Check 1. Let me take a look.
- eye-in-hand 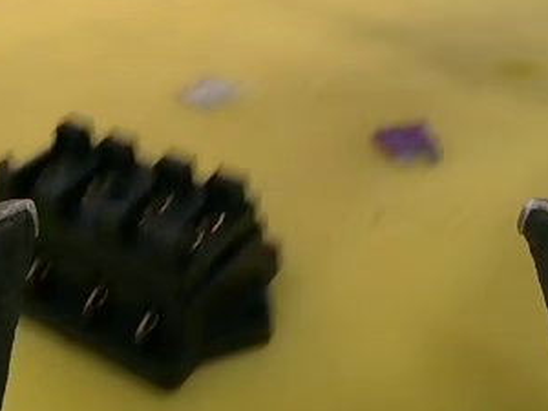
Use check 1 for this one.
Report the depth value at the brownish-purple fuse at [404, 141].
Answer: Around 9.8 in.
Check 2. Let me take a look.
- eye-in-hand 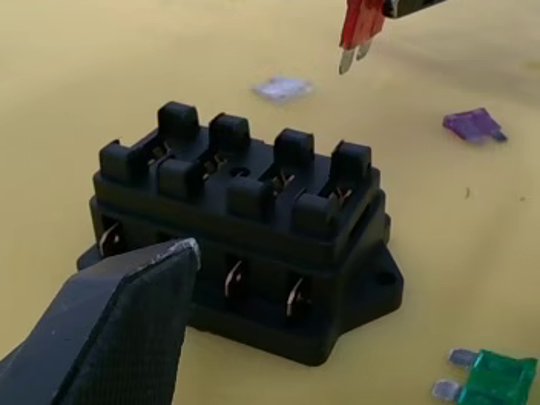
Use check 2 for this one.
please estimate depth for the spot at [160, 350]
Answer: Roughly 3.4 in.
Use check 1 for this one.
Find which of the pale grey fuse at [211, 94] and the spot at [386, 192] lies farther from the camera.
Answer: The pale grey fuse at [211, 94] sits farther back.
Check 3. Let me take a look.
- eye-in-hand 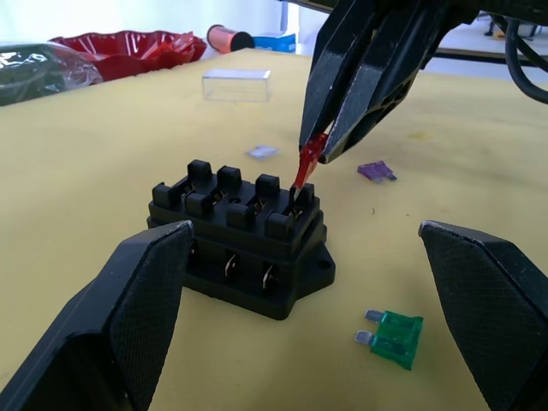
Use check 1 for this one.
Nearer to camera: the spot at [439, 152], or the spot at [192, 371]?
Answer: I'd say the spot at [192, 371].
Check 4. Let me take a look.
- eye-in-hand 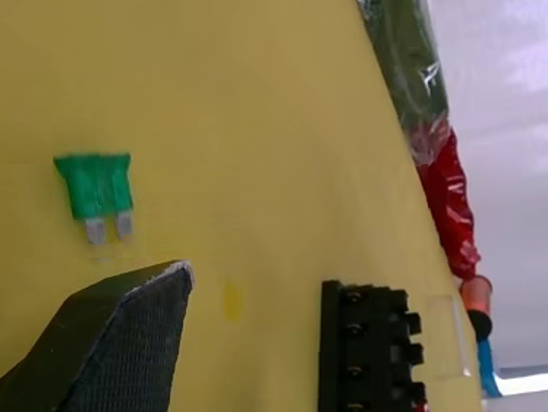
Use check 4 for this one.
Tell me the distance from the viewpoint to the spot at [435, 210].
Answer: 22.4 in.
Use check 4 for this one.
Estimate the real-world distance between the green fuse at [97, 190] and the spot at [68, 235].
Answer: The distance is about 0.5 in.
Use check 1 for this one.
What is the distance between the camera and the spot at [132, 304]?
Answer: It's 6.5 in away.
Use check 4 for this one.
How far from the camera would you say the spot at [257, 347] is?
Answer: Roughly 6.8 in.
